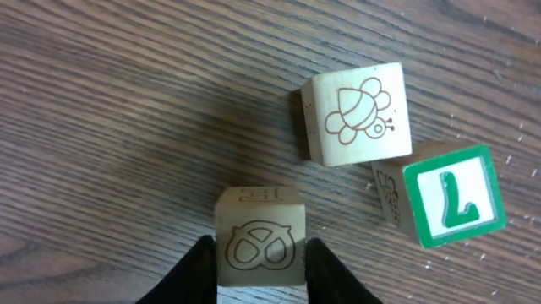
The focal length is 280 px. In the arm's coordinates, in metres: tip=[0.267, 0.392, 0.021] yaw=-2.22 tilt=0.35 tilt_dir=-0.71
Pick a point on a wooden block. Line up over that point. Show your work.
Wooden block: at (385, 145)
Going straight down, the gripper lands at: (267, 251)
Offset right in the picture ≈ 0.037 m
Offset up in the picture ≈ 0.037 m
Picture right, in the arm's axes = (cos(yaw), sin(yaw)) = (cos(-2.22), sin(-2.22)) = (-0.605, -0.797)
Picture up, in the arm's axes = (-sin(yaw), cos(yaw)) = (0.797, -0.605)
Move = offset right × picture right + offset up × picture up = 0.037 × (-0.605, -0.797) + 0.037 × (0.797, -0.605) = (0.007, -0.052) m
Goal = tip + move = (0.267, 0.392) + (0.007, -0.052) = (0.274, 0.340) m
Distance to move = √(0.007² + (-0.052)²) = 0.052 m
Lined up to begin with (within 0.02 m)? 0.052 ≥ 0.02, so no
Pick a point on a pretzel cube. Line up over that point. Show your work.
Pretzel cube: at (259, 243)
Going straight down, the gripper lands at: (267, 251)
Offset right in the picture ≈ -0.003 m
Offset up in the picture ≈ 0.006 m
Picture right, in the arm's axes = (cos(yaw), sin(yaw)) = (cos(-2.22), sin(-2.22)) = (-0.605, -0.797)
Picture up, in the arm's axes = (-sin(yaw), cos(yaw)) = (0.797, -0.605)
Move = offset right × picture right + offset up × picture up = -0.003 × (-0.605, -0.797) + 0.006 × (0.797, -0.605) = (0.007, -0.001) m
Goal = tip + move = (0.267, 0.392) + (0.007, -0.001) = (0.274, 0.391) m
Distance to move = √(0.007² + (-0.001)²) = 0.007 m
Lined up to begin with (within 0.02 m)? 0.007 < 0.02, so yes
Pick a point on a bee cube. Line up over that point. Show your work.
Bee cube: at (357, 114)
Going straight down, the gripper lands at: (267, 251)
Offset right in the picture ≈ 0.027 m
Offset up in the picture ≈ 0.047 m
Picture right, in the arm's axes = (cos(yaw), sin(yaw)) = (cos(-2.22), sin(-2.22)) = (-0.605, -0.797)
Picture up, in the arm's axes = (-sin(yaw), cos(yaw)) = (0.797, -0.605)
Move = offset right × picture right + offset up × picture up = 0.027 × (-0.605, -0.797) + 0.047 × (0.797, -0.605) = (0.021, -0.050) m
Goal = tip + move = (0.267, 0.392) + (0.021, -0.050) = (0.288, 0.342) m
Distance to move = √(0.021² + (-0.050)²) = 0.054 m
Lined up to begin with (within 0.02 m)? 0.054 ≥ 0.02, so no
